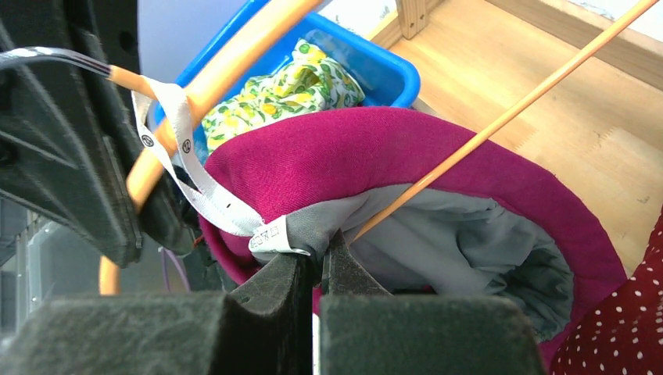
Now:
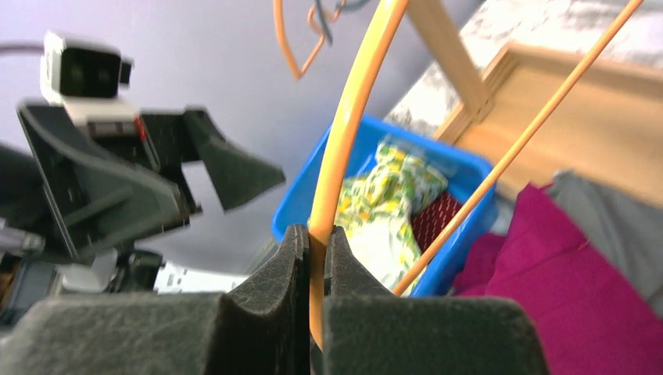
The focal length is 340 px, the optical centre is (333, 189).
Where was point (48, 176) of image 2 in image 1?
out of view
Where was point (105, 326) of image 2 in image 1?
on the gripper
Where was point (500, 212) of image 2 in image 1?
hidden
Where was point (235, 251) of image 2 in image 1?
hidden
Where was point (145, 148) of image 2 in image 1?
out of view
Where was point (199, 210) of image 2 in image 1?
out of view
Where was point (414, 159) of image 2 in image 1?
[335, 62]
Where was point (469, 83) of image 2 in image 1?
out of view
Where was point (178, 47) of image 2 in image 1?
out of view
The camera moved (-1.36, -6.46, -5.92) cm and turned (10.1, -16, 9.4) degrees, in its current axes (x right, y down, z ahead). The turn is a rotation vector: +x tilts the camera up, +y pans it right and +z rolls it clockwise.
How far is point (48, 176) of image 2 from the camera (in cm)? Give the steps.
Match in image 1: out of view, so can't triangulate
Depth ≈ 19.9 cm
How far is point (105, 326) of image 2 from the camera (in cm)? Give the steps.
Match in image 1: it moves with the camera, so can't triangulate
Depth ≈ 3.2 cm
